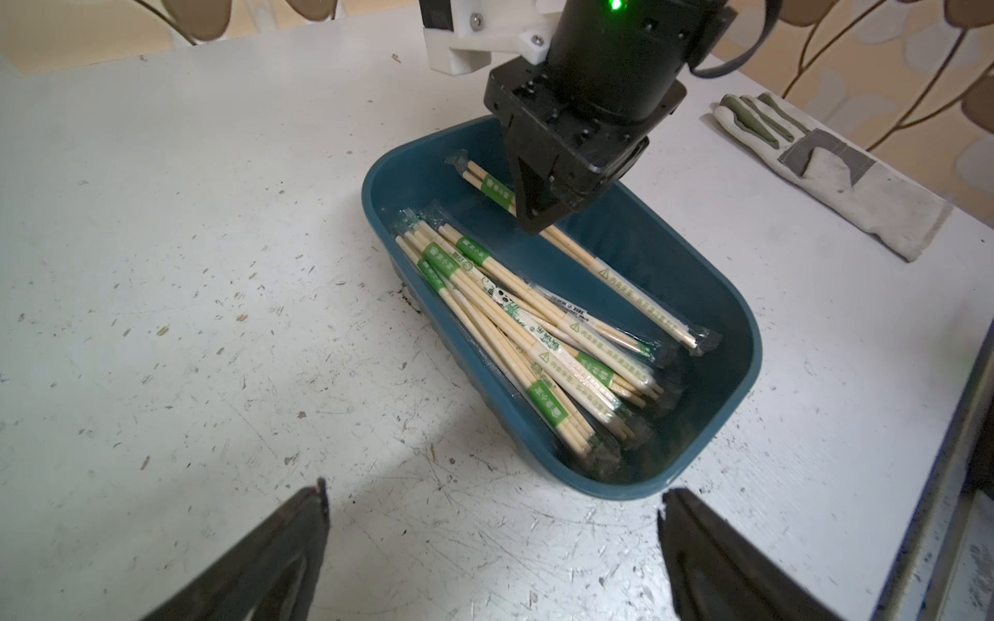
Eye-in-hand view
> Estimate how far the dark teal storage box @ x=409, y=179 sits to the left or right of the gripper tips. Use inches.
Best guess: 2.7 inches to the left.
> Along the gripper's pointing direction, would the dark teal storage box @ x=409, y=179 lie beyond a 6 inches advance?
Yes.
